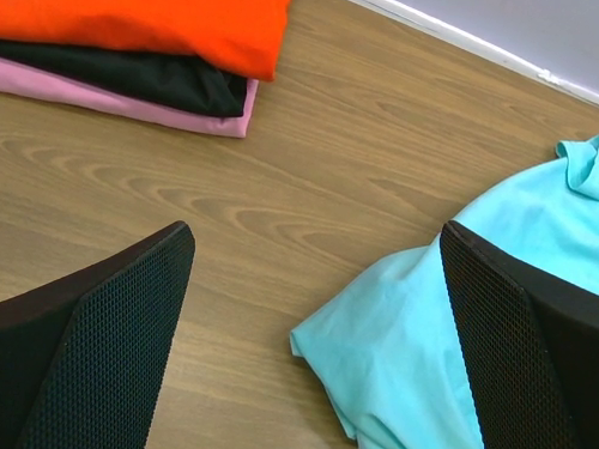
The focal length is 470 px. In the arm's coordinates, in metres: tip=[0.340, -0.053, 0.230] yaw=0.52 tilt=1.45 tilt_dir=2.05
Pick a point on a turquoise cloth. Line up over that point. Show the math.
Turquoise cloth: at (579, 216)
Going straight down, the gripper lands at: (225, 362)
Offset right in the picture ≈ 0.337 m
Offset up in the picture ≈ 0.156 m
Picture right, in the arm's axes = (cos(yaw), sin(yaw)) = (cos(0.52), sin(0.52)) = (0.868, 0.497)
Picture up, in the arm's axes = (-sin(yaw), cos(yaw)) = (-0.497, 0.868)
Move = offset right × picture right + offset up × picture up = 0.337 × (0.868, 0.497) + 0.156 × (-0.497, 0.868) = (0.215, 0.303) m
Target = tip + move = (0.340, -0.053) + (0.215, 0.303) = (0.555, 0.250) m
Length of the move = √(0.215² + 0.303²) = 0.372 m
Lined up already (within 0.02 m)? 0.372 ≥ 0.02, so no
